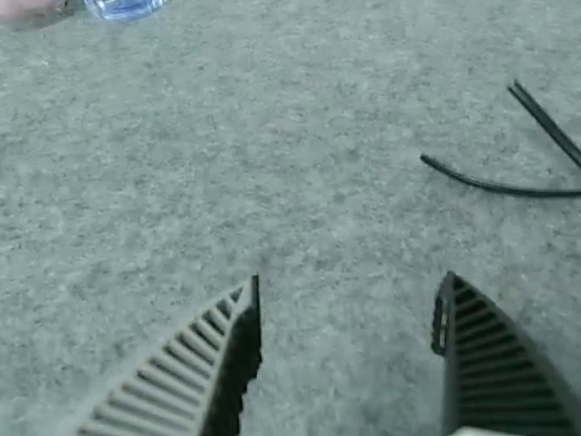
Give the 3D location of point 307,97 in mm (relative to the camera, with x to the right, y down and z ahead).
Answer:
(10, -70, 325)

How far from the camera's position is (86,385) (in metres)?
0.223

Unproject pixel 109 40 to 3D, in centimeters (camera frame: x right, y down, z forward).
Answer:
(-12.6, -12.4, 39.5)

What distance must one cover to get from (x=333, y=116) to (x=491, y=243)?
116 millimetres

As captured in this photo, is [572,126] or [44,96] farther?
[44,96]

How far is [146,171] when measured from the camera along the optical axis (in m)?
0.300

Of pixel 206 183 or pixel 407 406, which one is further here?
pixel 206 183

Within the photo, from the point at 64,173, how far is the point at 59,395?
12.9 centimetres

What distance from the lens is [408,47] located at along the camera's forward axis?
346 millimetres

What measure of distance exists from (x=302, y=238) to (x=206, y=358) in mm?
157

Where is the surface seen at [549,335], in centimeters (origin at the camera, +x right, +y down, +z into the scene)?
(9.7, 4.4, 21.0)

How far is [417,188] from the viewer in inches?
10.52

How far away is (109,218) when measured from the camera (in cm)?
28.0

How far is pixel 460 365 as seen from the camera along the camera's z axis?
9.8 centimetres

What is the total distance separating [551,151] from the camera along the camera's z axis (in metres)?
0.273

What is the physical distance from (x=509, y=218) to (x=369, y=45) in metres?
0.159

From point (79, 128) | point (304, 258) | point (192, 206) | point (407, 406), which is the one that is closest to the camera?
point (407, 406)

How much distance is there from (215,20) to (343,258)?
0.233 meters

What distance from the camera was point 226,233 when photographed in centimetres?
26.3

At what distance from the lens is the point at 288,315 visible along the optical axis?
0.230 meters

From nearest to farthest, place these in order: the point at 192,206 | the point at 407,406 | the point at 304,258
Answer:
the point at 407,406
the point at 304,258
the point at 192,206

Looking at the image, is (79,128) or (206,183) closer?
(206,183)

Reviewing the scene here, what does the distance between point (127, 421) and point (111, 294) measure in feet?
0.555
